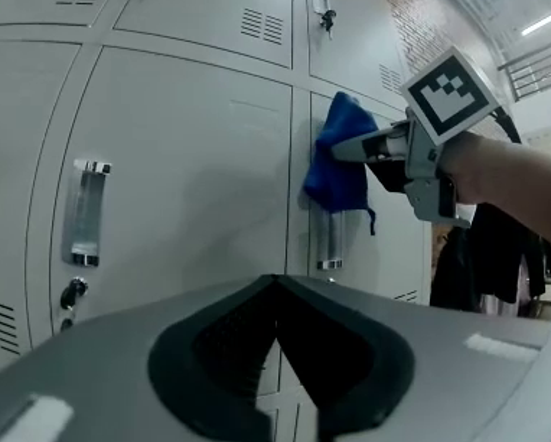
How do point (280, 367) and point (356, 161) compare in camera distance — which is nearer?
point (356, 161)

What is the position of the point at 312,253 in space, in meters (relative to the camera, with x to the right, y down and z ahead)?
(0.047, 0.043, 0.283)

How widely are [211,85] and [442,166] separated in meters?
0.271

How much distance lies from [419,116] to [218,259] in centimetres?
24.3

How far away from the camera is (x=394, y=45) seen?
0.381 m

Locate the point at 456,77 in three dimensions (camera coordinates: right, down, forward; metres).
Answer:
(0.149, -0.108, 0.120)

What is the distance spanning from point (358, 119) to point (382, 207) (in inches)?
6.49

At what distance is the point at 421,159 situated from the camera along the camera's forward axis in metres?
0.170

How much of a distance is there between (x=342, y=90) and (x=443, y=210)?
24.5 centimetres

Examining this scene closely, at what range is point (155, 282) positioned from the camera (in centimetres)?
21.4

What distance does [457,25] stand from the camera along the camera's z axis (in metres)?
2.090

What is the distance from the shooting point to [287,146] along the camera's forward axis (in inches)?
10.57

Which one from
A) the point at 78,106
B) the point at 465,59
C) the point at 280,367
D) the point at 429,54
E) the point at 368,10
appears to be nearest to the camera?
the point at 465,59

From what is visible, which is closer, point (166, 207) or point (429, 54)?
point (166, 207)

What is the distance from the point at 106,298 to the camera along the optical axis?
0.637 feet

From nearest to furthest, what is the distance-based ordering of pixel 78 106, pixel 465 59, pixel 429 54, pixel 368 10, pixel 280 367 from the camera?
pixel 465 59
pixel 78 106
pixel 280 367
pixel 368 10
pixel 429 54

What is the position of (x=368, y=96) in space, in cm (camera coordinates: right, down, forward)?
(17.1, -21.9, 33.1)

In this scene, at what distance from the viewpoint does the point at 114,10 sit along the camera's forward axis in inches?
6.54

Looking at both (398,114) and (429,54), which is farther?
(429,54)

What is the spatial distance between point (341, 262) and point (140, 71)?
0.357 meters

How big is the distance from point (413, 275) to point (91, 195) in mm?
488

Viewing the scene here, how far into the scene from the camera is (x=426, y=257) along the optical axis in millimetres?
382

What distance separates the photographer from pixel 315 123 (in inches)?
11.21
